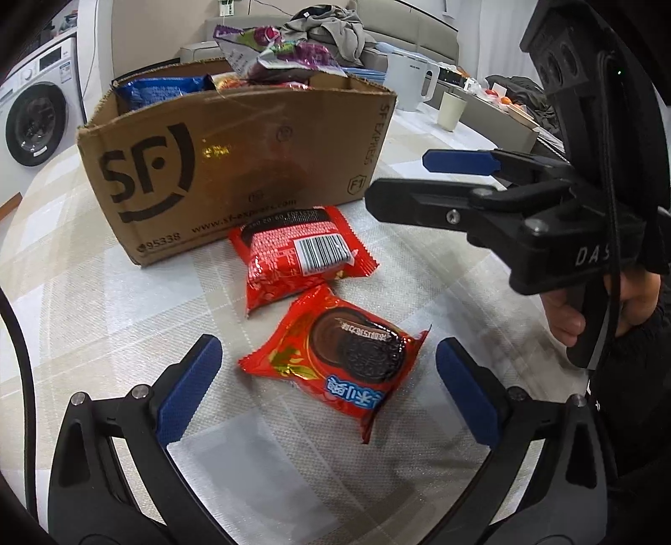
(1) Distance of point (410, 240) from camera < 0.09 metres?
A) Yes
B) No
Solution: B)
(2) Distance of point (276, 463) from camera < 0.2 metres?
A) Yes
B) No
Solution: A)
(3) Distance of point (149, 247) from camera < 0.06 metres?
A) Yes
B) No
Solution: B)
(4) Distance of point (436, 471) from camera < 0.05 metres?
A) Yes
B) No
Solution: B)
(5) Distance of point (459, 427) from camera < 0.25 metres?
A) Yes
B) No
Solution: A)
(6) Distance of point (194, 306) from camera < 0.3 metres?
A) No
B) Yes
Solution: B)
